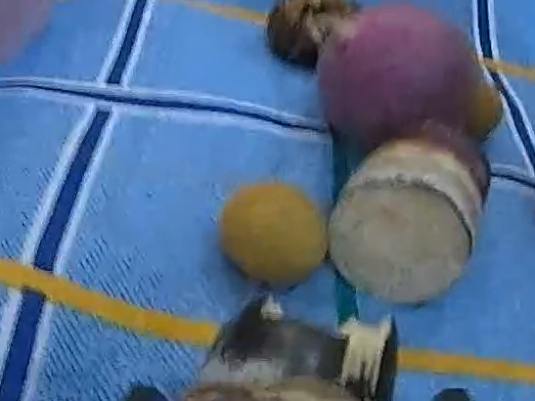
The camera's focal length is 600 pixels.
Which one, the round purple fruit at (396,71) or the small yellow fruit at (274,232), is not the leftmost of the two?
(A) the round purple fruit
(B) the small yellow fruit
A
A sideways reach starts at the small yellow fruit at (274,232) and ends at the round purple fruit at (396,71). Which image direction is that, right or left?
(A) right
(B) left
A
